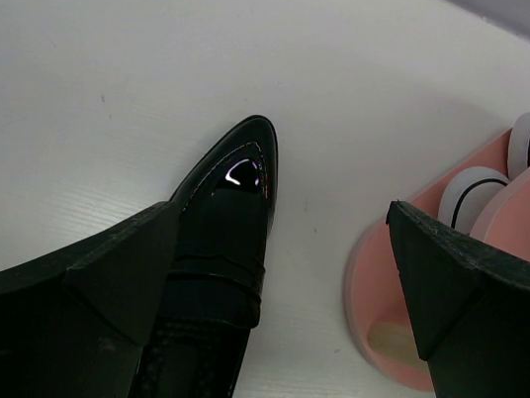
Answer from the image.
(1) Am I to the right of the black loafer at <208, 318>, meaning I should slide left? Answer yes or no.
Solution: Yes
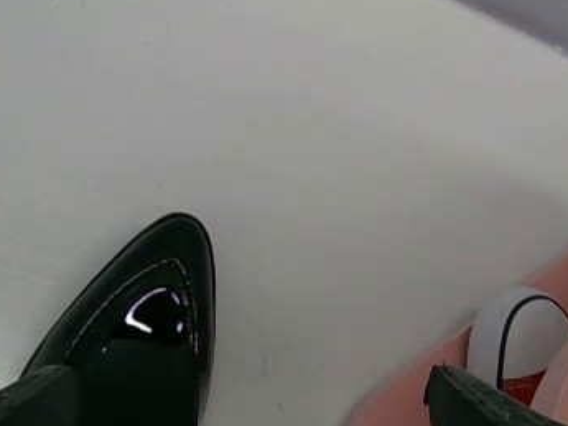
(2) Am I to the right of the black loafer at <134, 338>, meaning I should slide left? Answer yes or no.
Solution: Yes
